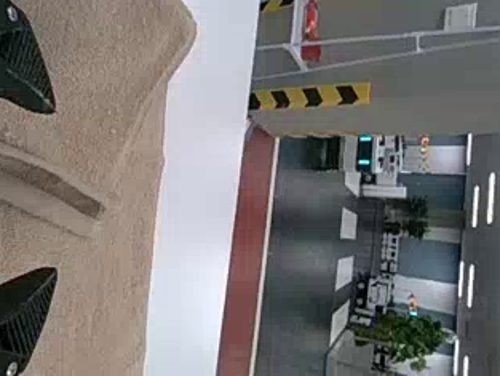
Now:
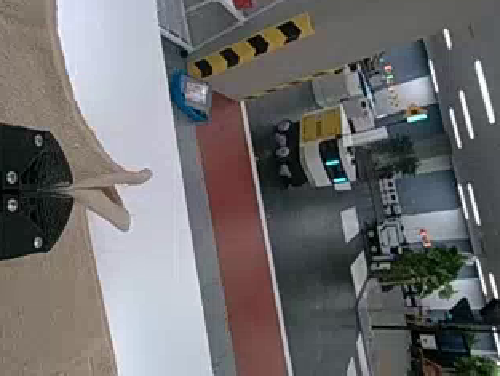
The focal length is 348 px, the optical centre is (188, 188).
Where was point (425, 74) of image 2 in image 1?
[461, 143]
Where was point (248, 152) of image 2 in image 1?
[269, 187]
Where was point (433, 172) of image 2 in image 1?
[440, 241]
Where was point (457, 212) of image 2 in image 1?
[452, 287]
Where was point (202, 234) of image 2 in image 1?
hidden
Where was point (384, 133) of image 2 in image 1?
[403, 192]
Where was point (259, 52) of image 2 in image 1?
[311, 104]
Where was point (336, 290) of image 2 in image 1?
[312, 333]
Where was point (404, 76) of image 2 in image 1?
[440, 141]
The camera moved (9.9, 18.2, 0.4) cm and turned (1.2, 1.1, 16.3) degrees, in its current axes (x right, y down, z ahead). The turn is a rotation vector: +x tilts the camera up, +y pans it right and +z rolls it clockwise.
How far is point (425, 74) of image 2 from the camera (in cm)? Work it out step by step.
In image 1: (461, 143)
Lens distortion: small
Corrected for the turn = (461, 143) rotated by (-1.2, -1.1, -16.3) degrees = (427, 78)
Disparity in y = 78 - 74 = 4 px, too small to triangulate
Depth ≈ 1177.6 cm
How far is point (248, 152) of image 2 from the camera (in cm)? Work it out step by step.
In image 1: (269, 187)
Lens distortion: small
Corrected for the turn = (269, 187) rotated by (-1.2, -1.1, -16.3) degrees = (260, 173)
Disparity in y = 173 - 152 = 21 px
Pixels from centre = 173 - 188 = -15 px
Depth = (focal length · move down - pixels from centre · move ahead) / disparity = (348 · 18.2 - (-15) · 0.4) / 21 = (6333.6 - (-6)) / 21 = 6339.6 / 21 = 301.9 cm
